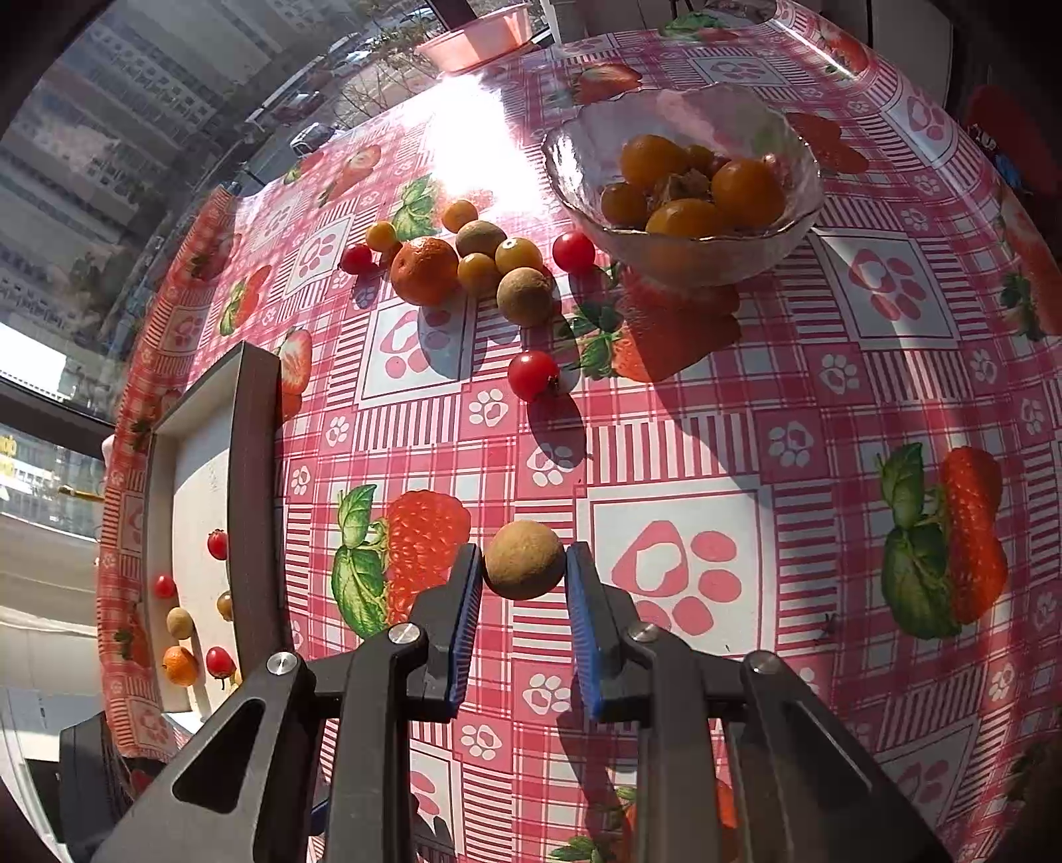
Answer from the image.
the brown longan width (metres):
0.02
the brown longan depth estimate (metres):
0.11
